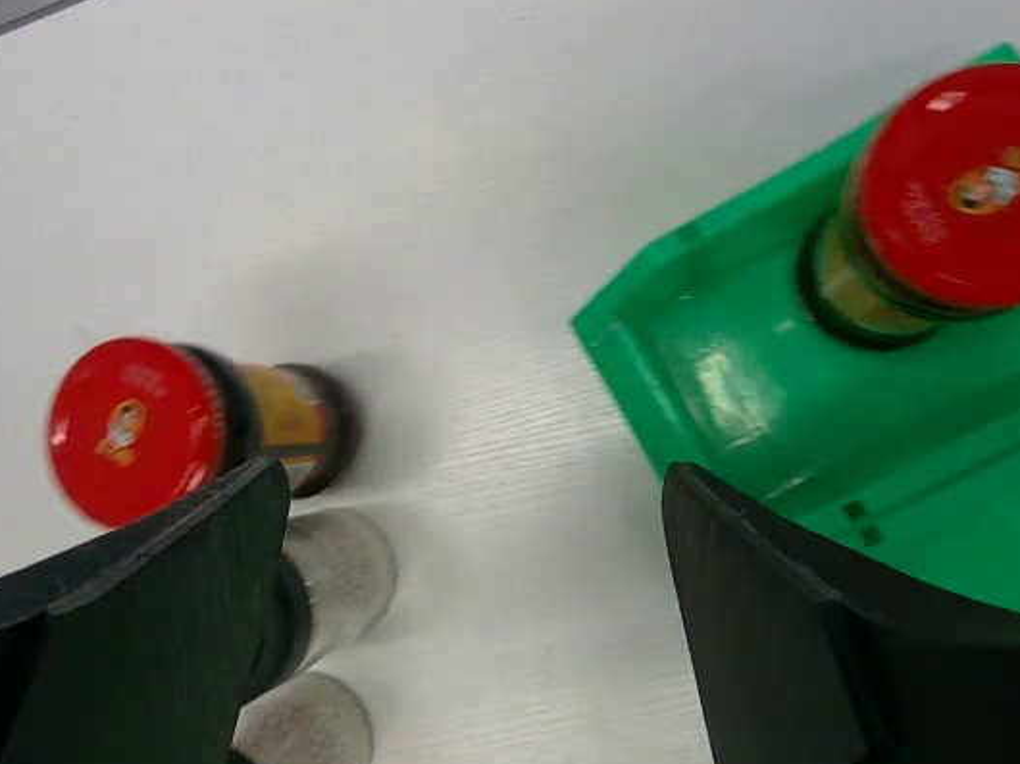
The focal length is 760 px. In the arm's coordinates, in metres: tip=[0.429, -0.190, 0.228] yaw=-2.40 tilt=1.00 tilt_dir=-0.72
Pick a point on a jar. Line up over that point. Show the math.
Jar: pixel (982, 195)
Spot straight below the gripper: (570, 470)
Offset right in the picture ≈ 0.123 m
Offset up in the picture ≈ 0.073 m
Picture right, in the arm's axes = (cos(yaw), sin(yaw)) = (cos(-2.40), sin(-2.40)) = (-0.737, -0.675)
Picture up, in the arm's axes = (-sin(yaw), cos(yaw)) = (0.675, -0.737)
Move = offset right × picture right + offset up × picture up = 0.123 × (-0.737, -0.675) + 0.073 × (0.675, -0.737) = (-0.041, -0.137) m
Goal = tip + move = (0.429, -0.190) + (-0.041, -0.137) = (0.388, -0.327) m
Length of the move = √((-0.041)² + (-0.137)²) = 0.143 m
Already lined up (within 0.02 m)? 0.143 ≥ 0.02, so no
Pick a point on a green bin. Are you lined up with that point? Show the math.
Green bin: pixel (724, 368)
Spot straight below the gripper: (570, 470)
Offset right in the picture ≈ 0.069 m
Offset up in the picture ≈ 0.046 m
Picture right, in the arm's axes = (cos(yaw), sin(yaw)) = (cos(-2.40), sin(-2.40)) = (-0.737, -0.675)
Picture up, in the arm's axes = (-sin(yaw), cos(yaw)) = (0.675, -0.737)
Move = offset right × picture right + offset up × picture up = 0.069 × (-0.737, -0.675) + 0.046 × (0.675, -0.737) = (-0.020, -0.080) m
Goal = tip + move = (0.429, -0.190) + (-0.020, -0.080) = (0.409, -0.270) m
Length of the move = √((-0.020)² + (-0.080)²) = 0.082 m
Lined up (within 0.02 m)? 0.082 ≥ 0.02, so no
